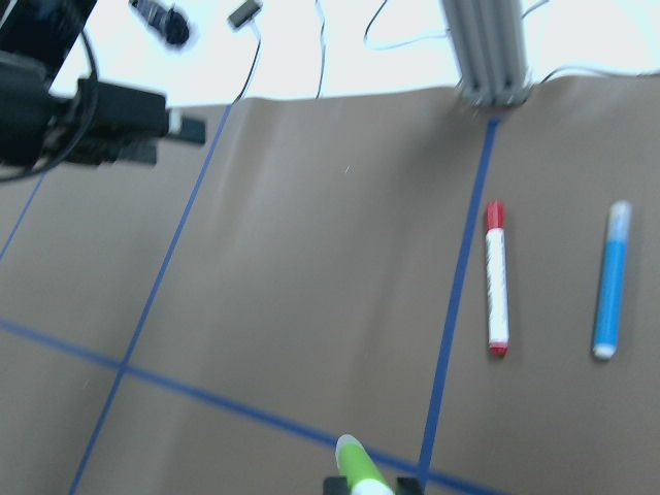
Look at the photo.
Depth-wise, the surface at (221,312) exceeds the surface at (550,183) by 4 inches.
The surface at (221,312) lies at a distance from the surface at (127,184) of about 12 inches.
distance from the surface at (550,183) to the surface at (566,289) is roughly 4 inches
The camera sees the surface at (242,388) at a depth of 21 inches.
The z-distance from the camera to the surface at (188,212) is 26 inches.
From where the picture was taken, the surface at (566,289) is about 17 inches away.
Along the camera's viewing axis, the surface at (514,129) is 20 inches out.
